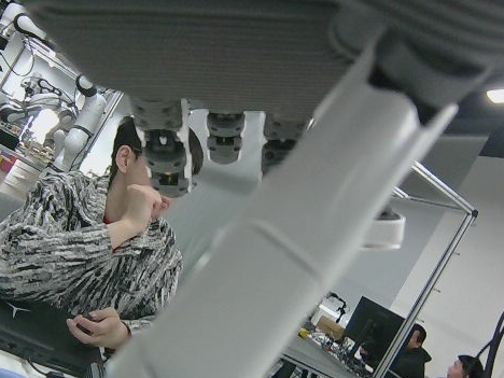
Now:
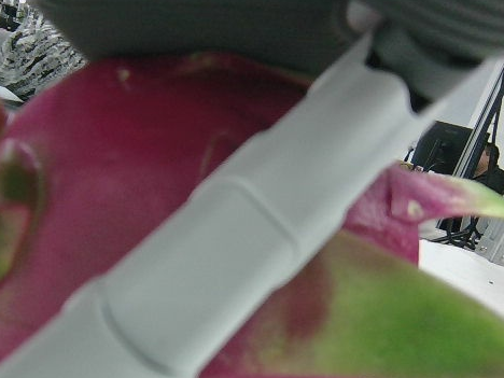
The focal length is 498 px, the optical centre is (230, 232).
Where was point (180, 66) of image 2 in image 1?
out of view
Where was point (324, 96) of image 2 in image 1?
moved
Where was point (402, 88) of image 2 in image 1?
moved
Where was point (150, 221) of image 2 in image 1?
out of view
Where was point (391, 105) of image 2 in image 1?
moved
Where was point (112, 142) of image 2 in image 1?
out of view
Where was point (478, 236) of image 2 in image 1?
out of view
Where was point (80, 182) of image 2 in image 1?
out of view
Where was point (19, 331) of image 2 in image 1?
out of view
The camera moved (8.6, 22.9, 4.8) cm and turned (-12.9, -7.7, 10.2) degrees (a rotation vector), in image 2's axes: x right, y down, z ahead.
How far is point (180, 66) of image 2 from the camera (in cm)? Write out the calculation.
Match in image 1: out of view, so can't triangulate
Depth ≈ 9.1 cm
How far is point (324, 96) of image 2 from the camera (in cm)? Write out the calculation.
Match in image 1: it moved, so can't triangulate
Depth ≈ 7.1 cm
